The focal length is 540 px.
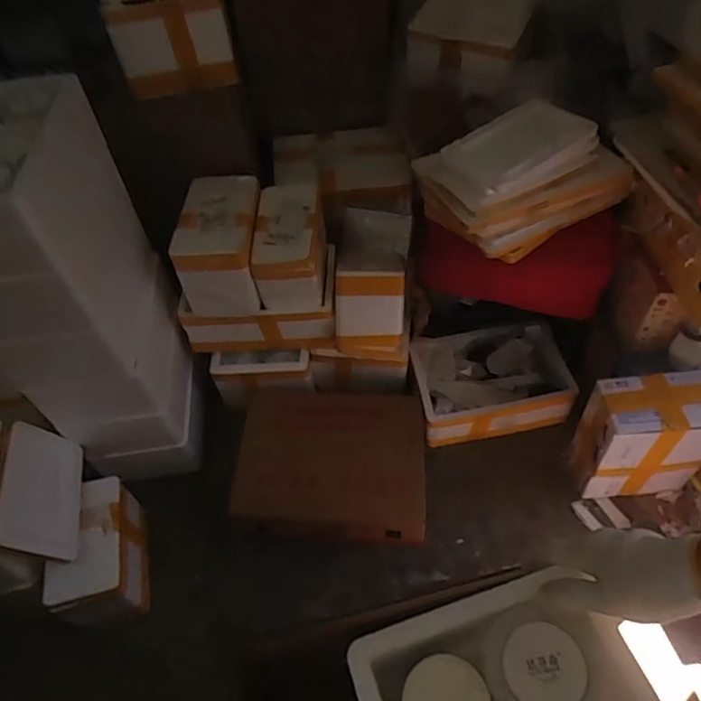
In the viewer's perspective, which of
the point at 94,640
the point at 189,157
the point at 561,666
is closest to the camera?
the point at 561,666

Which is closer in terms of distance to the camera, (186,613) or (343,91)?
(186,613)

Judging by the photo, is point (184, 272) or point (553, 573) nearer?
point (553, 573)

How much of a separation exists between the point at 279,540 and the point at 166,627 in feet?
0.894

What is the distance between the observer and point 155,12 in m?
0.998

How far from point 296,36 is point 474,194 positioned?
58.7cm

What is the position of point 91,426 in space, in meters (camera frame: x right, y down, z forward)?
(-0.512, 0.151, 1.068)

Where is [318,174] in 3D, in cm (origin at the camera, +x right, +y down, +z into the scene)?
(-7.8, -42.5, 130.6)

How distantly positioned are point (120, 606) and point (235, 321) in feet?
1.976

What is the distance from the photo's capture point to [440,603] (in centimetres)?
49.0

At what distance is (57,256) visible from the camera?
2.583ft

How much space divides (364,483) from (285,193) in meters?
0.630

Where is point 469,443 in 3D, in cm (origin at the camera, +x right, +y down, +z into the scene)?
(26.8, 20.9, 121.7)

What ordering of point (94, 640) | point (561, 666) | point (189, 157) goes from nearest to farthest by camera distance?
point (561, 666) < point (94, 640) < point (189, 157)

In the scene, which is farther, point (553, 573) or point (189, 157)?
point (189, 157)

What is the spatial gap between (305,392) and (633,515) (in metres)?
0.731

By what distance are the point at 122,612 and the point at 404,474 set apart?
24.30 inches

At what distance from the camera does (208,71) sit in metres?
1.096

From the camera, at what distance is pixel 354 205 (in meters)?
1.296

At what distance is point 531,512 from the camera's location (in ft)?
3.721

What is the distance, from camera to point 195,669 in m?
1.039

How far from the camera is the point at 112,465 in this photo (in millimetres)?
1157

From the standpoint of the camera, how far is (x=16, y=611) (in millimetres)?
966
